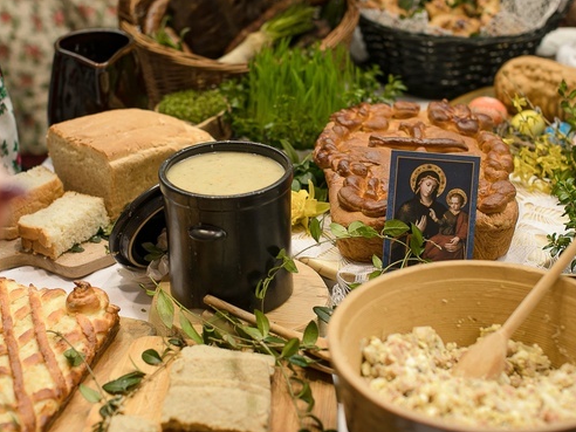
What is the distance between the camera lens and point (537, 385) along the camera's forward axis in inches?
41.6

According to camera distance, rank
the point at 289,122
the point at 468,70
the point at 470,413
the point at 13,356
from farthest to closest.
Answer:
the point at 468,70, the point at 289,122, the point at 13,356, the point at 470,413

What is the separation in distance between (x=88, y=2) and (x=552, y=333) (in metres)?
2.75

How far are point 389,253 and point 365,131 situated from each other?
0.49 m

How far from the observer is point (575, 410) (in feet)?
3.21

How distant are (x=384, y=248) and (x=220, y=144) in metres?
0.38

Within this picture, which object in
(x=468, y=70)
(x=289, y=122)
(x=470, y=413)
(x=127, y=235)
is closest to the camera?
(x=470, y=413)

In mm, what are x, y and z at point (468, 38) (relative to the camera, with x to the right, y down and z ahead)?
(567, -558, 2412)

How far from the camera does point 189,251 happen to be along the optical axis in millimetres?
1349

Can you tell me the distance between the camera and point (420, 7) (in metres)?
2.76

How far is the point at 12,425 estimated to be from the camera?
1081 millimetres

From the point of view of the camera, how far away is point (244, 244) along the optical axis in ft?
4.37

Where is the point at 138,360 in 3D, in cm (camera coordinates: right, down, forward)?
(-25, 24, 128)

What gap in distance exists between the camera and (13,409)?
111cm

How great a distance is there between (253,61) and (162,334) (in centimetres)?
110

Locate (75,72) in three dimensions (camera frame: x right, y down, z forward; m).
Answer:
(-0.55, -0.37, 2.00)

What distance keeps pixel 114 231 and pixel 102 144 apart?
34 cm

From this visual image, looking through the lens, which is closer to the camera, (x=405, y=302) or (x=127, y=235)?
(x=405, y=302)

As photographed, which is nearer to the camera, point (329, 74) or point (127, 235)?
point (127, 235)

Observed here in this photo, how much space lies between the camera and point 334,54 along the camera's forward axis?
2.37 m

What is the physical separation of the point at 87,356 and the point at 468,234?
0.74 meters

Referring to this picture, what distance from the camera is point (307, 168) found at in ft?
6.19

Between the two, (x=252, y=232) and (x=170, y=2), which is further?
(x=170, y=2)
